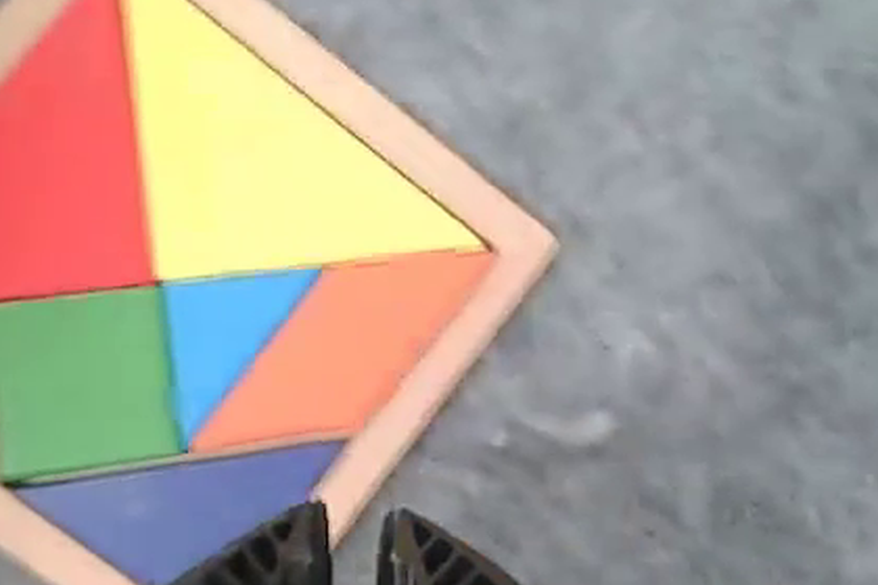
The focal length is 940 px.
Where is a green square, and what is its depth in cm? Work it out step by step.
Pixel: (76, 364)
Endpoints: (68, 297), (89, 467)
Span in the image = sqrt((89 - 68)^2 + (467 - 297)^2) = 171 px
Real span ≈ 3.5 cm
Distance = focal length * real span / span in the image = 940 * 3.5 / 171 = 19.2 cm
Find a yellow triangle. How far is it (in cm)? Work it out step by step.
Pixel: (256, 182)
Endpoints: (157, 276), (304, 97)
Span in the image = sqrt((304 - 157)^2 + (276 - 97)^2) = 232 px
Real span ≈ 4.9 cm
Distance = focal length * real span / span in the image = 940 * 4.9 / 232 = 19.9 cm
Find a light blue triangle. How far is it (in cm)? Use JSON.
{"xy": [224, 322], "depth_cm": 19.9}
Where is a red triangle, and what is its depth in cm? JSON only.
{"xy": [28, 209], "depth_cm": 19.4}
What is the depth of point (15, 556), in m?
0.196
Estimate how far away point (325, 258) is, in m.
0.202
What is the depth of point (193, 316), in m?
0.198
